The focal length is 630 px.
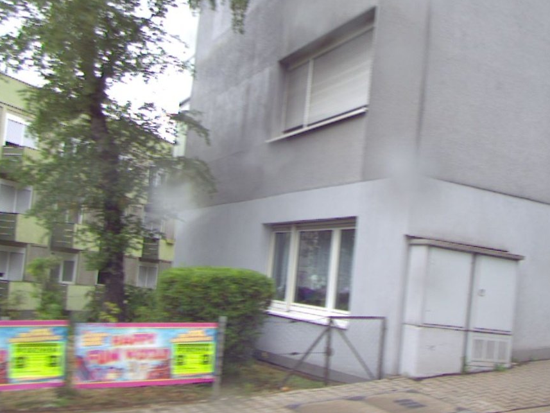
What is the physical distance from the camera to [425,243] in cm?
731

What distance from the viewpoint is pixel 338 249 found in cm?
940

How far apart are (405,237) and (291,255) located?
310 cm

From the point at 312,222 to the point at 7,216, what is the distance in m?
20.8

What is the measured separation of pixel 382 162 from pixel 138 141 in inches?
181

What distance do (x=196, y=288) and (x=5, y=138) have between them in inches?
928

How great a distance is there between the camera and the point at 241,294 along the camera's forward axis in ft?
24.2

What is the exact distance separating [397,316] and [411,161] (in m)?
1.81

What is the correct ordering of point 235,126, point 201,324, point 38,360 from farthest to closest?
1. point 235,126
2. point 201,324
3. point 38,360

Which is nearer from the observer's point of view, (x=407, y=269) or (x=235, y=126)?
(x=407, y=269)

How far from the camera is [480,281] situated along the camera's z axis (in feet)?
25.3

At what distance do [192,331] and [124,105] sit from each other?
26.5 feet

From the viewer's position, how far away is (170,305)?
7290 millimetres

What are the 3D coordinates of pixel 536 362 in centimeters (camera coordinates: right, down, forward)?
(346, 198, 809)

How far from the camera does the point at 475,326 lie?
7.63 metres

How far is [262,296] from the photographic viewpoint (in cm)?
788

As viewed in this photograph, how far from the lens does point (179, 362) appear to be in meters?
6.38

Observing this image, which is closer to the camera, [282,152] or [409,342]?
[409,342]

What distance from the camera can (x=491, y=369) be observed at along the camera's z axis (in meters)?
7.67

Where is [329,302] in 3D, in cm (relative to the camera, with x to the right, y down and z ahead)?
(81, 136, 918)

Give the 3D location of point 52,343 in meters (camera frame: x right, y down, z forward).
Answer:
(-2.05, 1.22, 5.86)

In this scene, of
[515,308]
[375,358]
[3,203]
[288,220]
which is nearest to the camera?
[375,358]

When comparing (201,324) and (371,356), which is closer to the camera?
(201,324)
